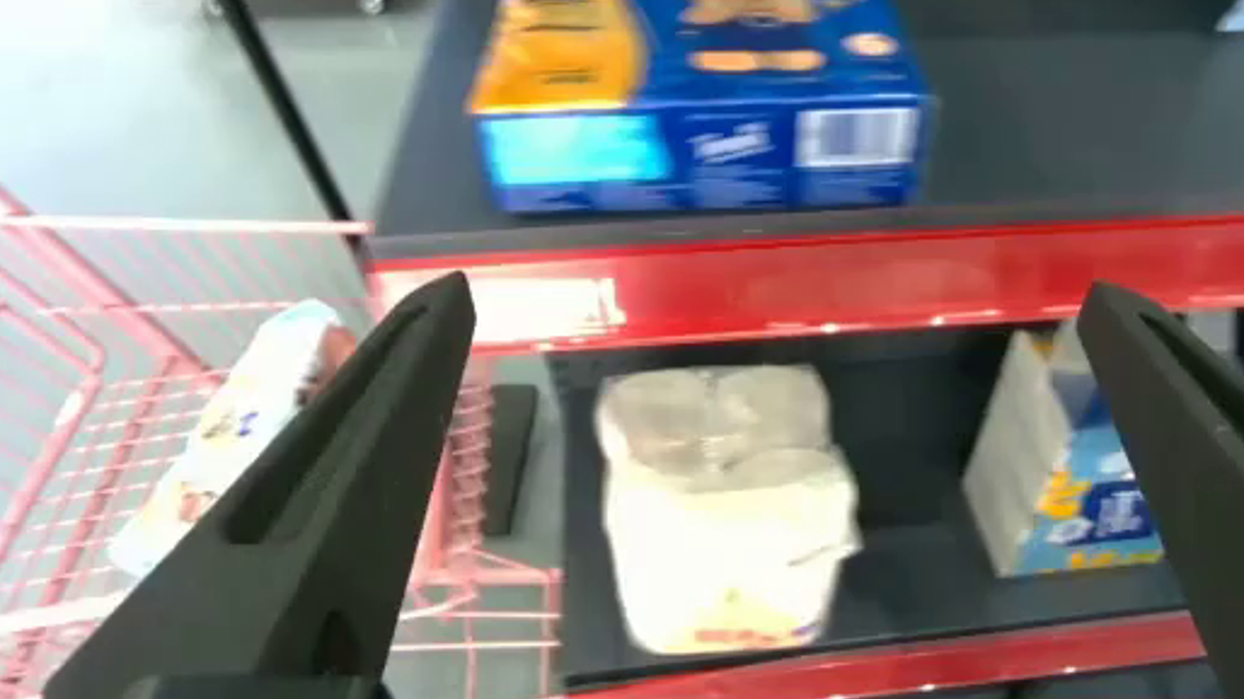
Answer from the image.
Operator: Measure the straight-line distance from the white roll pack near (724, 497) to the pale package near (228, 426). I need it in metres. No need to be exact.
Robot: Roughly 0.33 m.
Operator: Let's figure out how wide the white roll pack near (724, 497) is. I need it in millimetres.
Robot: Roughly 159 mm.
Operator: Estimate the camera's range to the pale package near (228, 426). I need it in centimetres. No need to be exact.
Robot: Roughly 53 cm.
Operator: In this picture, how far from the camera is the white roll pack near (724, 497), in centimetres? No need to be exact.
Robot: Roughly 50 cm.
